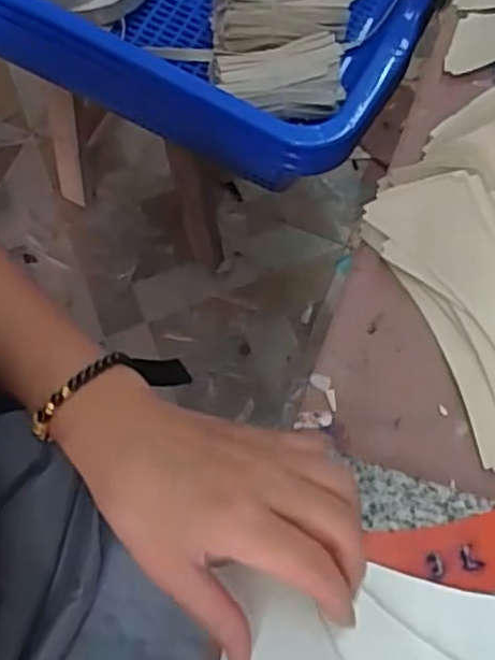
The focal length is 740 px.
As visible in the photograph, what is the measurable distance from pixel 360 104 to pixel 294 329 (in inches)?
23.11

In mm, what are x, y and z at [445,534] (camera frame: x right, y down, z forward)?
(102, 103, 398)

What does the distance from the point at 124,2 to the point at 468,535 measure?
624mm

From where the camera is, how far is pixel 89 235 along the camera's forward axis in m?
1.220

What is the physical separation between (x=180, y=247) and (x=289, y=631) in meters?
0.881

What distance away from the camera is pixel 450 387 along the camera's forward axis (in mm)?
446

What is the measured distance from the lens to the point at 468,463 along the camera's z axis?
0.432 metres

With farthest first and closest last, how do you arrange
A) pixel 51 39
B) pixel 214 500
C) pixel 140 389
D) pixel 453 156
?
pixel 51 39, pixel 453 156, pixel 140 389, pixel 214 500

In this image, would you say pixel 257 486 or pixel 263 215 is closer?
pixel 257 486

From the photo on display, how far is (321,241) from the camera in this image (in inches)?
47.45

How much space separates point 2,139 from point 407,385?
1.041 meters

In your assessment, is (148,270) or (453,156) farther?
(148,270)

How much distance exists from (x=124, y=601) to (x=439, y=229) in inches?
12.82

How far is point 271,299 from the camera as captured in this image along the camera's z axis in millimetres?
1175

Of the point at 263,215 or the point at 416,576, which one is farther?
the point at 263,215

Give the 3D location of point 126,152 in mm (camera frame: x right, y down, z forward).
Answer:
(-211, -313, 1255)

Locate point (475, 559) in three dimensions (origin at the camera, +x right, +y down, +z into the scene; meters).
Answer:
(0.116, 0.114, 0.394)

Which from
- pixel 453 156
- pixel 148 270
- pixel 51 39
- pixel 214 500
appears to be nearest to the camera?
pixel 214 500

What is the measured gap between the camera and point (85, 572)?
0.498m

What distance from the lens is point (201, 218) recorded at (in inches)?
47.31

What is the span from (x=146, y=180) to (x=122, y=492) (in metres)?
0.963

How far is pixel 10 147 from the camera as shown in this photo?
1.256m

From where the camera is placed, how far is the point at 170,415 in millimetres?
360
